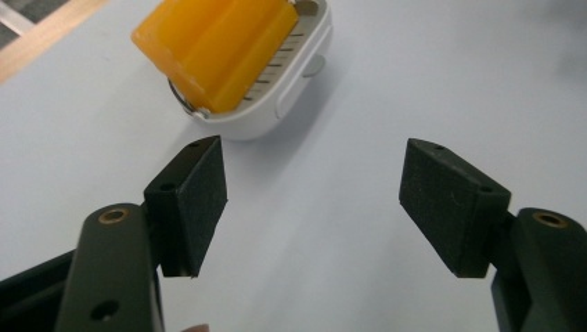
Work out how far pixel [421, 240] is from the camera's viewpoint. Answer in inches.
~8.1 inches
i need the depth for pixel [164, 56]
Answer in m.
~0.165 metres
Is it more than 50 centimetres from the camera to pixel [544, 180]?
no
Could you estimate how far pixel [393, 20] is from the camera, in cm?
~28.4 centimetres
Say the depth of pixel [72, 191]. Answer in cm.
~22.0 centimetres
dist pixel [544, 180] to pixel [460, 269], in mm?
~203 millimetres
